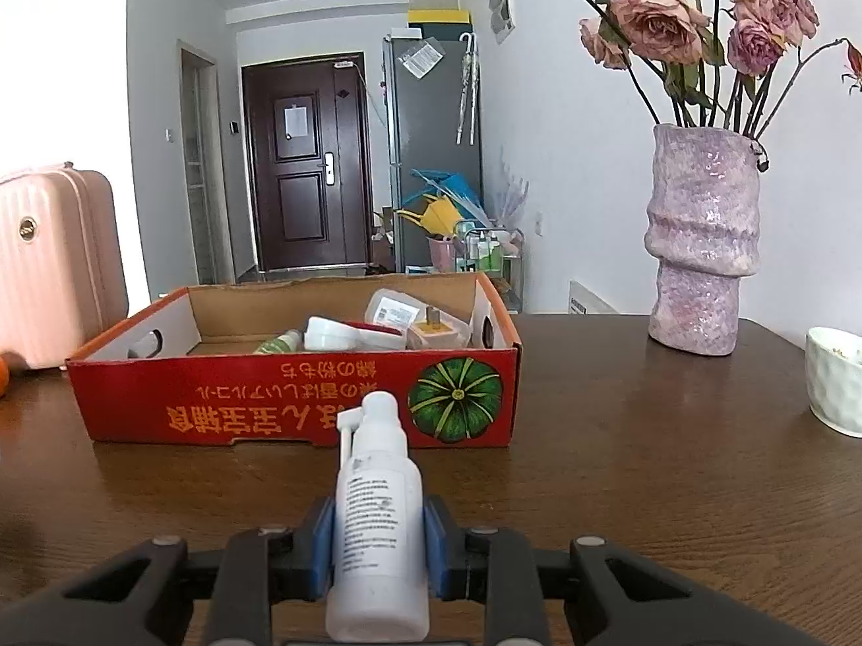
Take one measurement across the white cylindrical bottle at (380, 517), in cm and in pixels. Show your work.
True size ~ 2.2 cm
Edge pixels: (336, 517), (422, 517)
Size in the image = 422 - 336 = 86 px
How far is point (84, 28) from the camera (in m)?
1.84
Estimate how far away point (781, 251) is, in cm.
47.7
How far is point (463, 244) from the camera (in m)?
1.92
